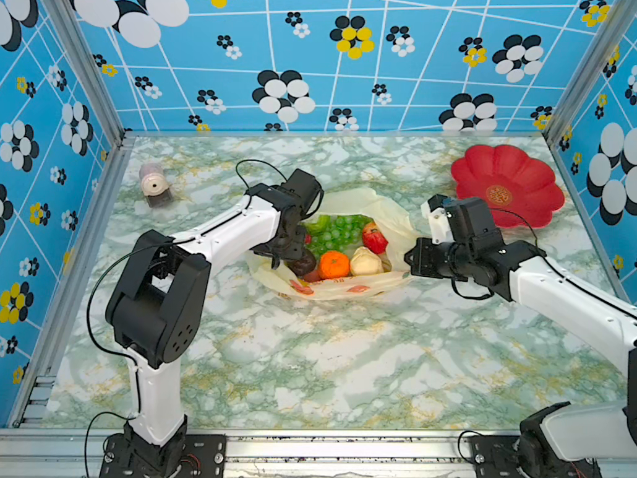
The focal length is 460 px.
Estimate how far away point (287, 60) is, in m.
1.094
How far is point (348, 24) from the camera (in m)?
1.032
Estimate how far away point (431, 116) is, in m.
1.237
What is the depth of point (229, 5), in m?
0.989
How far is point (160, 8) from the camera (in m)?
0.988
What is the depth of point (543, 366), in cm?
85.1
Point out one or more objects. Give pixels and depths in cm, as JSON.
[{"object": "small pink roll object", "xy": [154, 179], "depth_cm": 102.9}]
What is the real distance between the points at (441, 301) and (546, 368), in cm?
21.5
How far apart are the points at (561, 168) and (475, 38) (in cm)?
44.8
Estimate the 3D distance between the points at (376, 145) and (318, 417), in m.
0.669
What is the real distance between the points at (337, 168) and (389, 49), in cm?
31.5
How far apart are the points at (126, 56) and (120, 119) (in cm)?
21.9
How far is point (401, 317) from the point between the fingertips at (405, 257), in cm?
12.7
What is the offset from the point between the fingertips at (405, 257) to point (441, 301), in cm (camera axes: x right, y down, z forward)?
8.3, 9.7, 4.0
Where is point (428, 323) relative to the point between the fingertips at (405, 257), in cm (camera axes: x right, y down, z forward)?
4.8, 13.3, 1.2
